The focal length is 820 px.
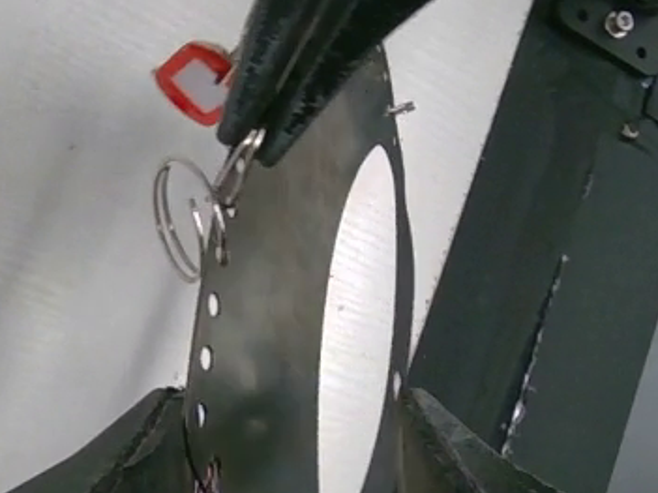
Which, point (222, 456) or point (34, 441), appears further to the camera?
point (34, 441)

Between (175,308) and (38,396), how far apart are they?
0.213 feet

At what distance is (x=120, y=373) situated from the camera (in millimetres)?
327

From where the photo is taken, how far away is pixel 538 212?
41.4cm

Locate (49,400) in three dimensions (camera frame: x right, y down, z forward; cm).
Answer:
(-11.0, 6.1, 31.4)

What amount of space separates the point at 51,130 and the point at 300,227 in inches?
7.45

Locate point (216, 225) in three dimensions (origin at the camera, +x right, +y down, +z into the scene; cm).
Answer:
(-2.1, -0.4, 15.5)

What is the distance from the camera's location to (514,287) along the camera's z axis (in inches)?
15.91

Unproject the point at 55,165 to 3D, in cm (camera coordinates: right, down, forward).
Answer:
(-11.0, -3.2, 32.7)

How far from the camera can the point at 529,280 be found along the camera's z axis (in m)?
0.408

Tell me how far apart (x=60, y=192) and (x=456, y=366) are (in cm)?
19.5

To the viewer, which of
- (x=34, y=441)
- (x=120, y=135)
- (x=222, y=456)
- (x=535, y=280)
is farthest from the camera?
(x=535, y=280)

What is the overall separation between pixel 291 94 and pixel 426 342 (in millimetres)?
261

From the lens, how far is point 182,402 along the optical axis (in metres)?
0.139

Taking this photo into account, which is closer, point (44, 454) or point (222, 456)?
point (222, 456)

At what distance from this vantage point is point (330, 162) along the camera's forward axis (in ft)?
0.616

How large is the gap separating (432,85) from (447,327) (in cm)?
11.5

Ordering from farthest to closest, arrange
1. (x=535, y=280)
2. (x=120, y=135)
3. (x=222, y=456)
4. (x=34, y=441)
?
(x=535, y=280) > (x=120, y=135) > (x=34, y=441) > (x=222, y=456)

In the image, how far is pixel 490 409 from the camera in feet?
1.286

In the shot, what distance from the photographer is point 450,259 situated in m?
0.391

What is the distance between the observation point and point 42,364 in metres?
0.315

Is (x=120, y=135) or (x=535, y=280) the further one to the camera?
(x=535, y=280)

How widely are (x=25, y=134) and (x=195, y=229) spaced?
7.7 centimetres
